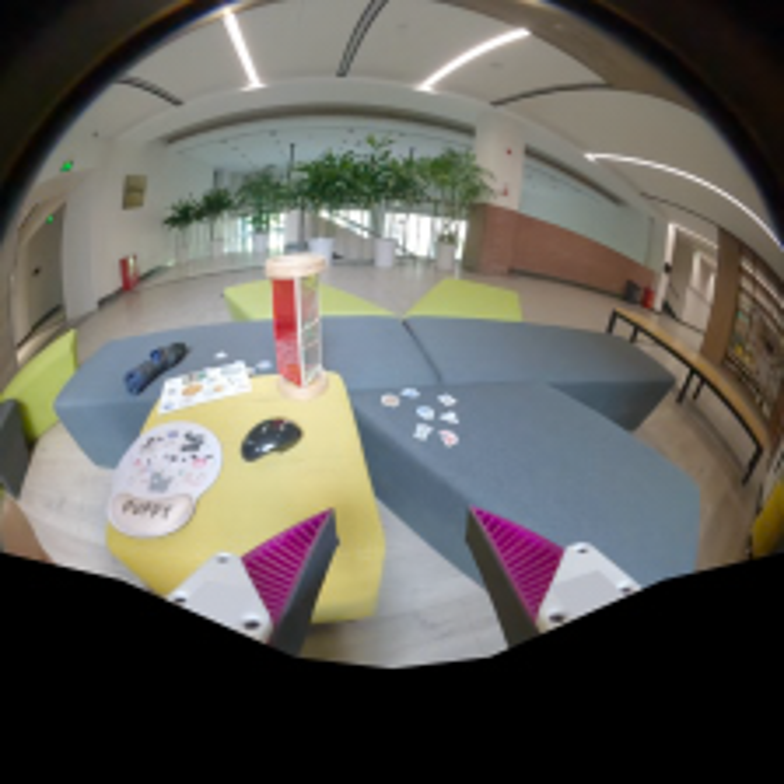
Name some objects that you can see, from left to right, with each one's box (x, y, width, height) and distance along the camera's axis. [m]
- white puppy mouse pad: [108, 420, 112, 119]; 0.339 m
- green potted plant: [196, 189, 38, 67]; 4.494 m
- yellow-green ottoman: [224, 280, 168, 42]; 1.203 m
- green potted plant: [238, 164, 52, 92]; 4.647 m
- black computer mouse: [242, 416, 59, 46]; 0.440 m
- red display stand: [266, 256, 60, 143]; 0.437 m
- blue-gray ottoman: [350, 385, 350, 199]; 0.532 m
- yellow-green ottoman: [406, 280, 116, 42]; 1.444 m
- blue-gray ottoman: [406, 318, 270, 112]; 0.919 m
- small sticker: [413, 424, 21, 17]; 0.578 m
- green potted plant: [420, 150, 74, 120]; 3.586 m

